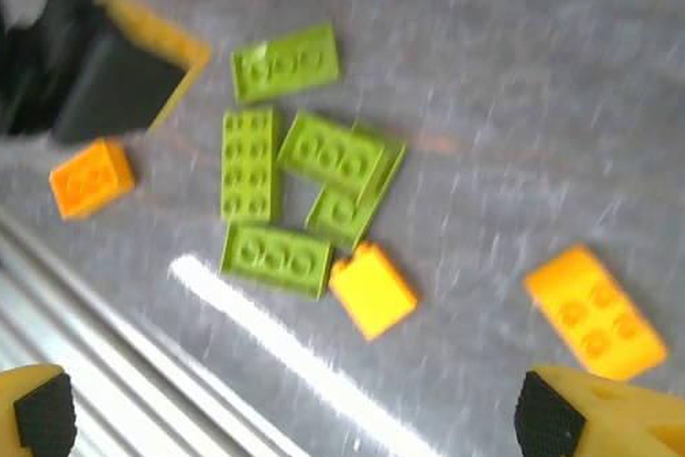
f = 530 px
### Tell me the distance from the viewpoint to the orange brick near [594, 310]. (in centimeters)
24.2

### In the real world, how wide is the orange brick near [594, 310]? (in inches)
1.4

